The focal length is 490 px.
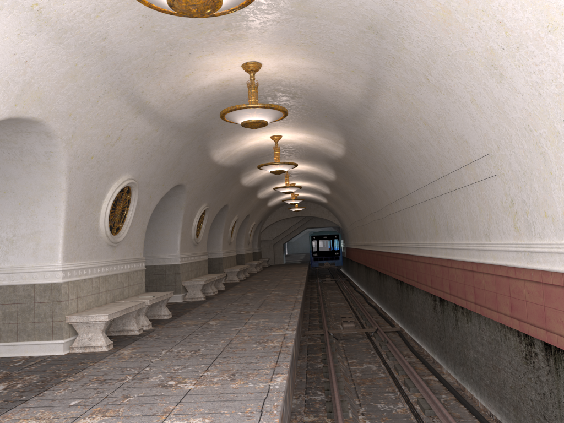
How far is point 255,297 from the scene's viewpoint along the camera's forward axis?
41.6 ft

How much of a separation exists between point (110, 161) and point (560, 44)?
6.16m

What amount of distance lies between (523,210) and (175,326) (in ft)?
19.8

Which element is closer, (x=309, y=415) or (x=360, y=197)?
(x=309, y=415)

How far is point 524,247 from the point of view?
4.85m

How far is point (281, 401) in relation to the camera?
164 inches

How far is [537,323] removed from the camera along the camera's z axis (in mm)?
4719

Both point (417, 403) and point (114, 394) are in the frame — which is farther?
point (417, 403)

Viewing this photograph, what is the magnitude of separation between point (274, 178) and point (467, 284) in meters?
12.9

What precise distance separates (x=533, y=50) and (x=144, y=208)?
7.70m

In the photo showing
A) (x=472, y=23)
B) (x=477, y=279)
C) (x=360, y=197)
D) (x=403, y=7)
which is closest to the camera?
(x=472, y=23)

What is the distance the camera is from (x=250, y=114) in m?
6.90

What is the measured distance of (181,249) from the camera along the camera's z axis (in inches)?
508

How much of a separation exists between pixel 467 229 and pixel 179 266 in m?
8.07

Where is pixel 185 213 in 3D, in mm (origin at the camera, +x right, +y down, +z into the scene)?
(-2513, 65, 12771)

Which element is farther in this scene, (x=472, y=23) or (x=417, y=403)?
(x=417, y=403)

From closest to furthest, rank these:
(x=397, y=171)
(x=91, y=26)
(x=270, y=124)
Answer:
(x=91, y=26)
(x=397, y=171)
(x=270, y=124)

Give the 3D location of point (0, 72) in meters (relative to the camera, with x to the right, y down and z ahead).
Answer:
(-2.60, -1.28, 4.50)

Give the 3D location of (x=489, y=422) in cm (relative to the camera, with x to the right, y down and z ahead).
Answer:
(261, 264, 613)

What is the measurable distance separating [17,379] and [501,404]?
18.7 feet

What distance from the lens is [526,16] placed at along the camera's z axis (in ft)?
11.2

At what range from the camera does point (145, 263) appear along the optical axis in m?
12.7

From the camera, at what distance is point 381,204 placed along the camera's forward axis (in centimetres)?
1311
